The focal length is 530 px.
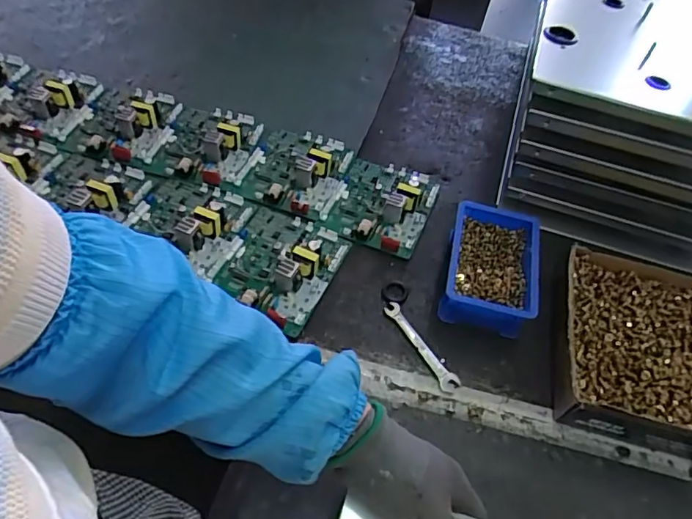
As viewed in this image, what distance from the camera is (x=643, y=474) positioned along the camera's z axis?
53.5cm

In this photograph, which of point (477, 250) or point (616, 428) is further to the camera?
point (477, 250)

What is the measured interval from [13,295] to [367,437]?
10.10 inches

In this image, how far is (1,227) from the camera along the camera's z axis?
215 millimetres

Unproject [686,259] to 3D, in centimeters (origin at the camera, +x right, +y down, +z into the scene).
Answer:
(46.1, 0.0, 71.3)

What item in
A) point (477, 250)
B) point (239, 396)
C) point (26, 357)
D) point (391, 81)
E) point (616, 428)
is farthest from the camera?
point (391, 81)

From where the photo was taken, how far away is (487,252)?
2.169 ft

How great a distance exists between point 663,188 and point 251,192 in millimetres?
525

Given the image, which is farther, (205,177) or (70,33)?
(70,33)

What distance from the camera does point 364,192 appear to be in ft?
2.39

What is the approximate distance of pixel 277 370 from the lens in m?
0.36

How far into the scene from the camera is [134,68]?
88.7 centimetres

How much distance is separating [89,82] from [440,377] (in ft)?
2.26

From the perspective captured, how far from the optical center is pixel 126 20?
0.96m

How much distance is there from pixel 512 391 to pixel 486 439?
67 millimetres

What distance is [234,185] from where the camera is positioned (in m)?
0.71

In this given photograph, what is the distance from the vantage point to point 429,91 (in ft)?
3.00

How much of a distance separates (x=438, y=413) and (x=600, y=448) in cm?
17.2

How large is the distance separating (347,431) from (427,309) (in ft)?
0.87

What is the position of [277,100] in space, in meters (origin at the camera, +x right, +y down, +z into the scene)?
(-0.127, -0.294, 0.973)

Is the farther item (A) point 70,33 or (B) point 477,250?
(A) point 70,33

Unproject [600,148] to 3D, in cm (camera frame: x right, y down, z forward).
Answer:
(31.0, -13.6, 64.4)

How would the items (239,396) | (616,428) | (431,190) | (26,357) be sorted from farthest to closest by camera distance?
(431,190) → (616,428) → (239,396) → (26,357)
